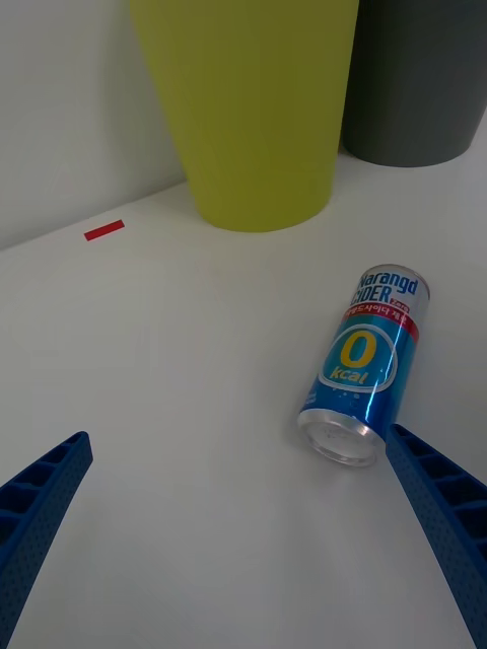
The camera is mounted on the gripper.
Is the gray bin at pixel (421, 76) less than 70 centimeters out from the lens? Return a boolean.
True
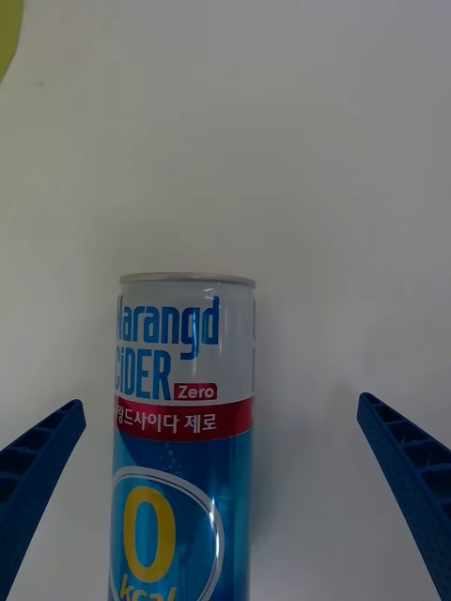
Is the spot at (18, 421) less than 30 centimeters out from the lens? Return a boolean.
True
